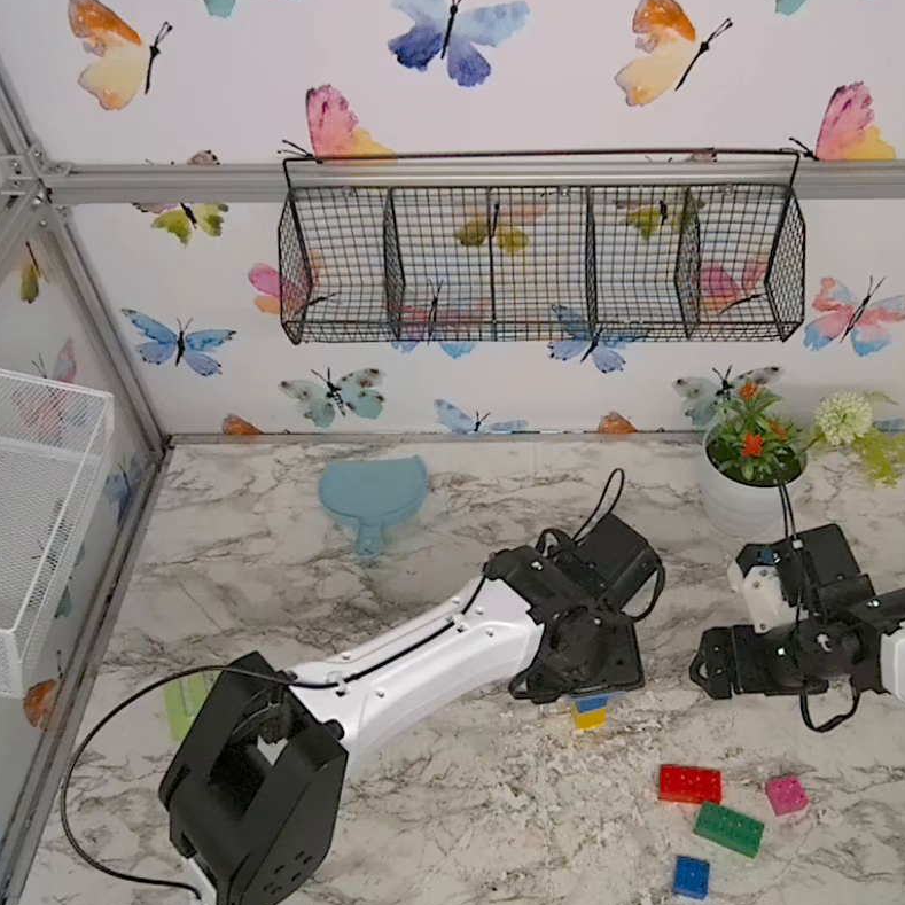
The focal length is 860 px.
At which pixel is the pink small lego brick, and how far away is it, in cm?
(787, 794), 88.6 cm
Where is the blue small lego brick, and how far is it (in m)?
(691, 878), 0.837 m
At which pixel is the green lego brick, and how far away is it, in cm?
(738, 833), 86.4 cm
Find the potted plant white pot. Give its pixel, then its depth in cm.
(754, 458), 101.6 cm
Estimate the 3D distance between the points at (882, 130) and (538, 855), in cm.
85.1
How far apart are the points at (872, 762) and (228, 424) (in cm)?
95.7
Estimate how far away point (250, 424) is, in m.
1.263
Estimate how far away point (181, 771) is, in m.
0.510
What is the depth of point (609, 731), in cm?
95.2
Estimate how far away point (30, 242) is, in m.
0.981
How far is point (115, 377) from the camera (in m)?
1.153
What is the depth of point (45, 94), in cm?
89.9
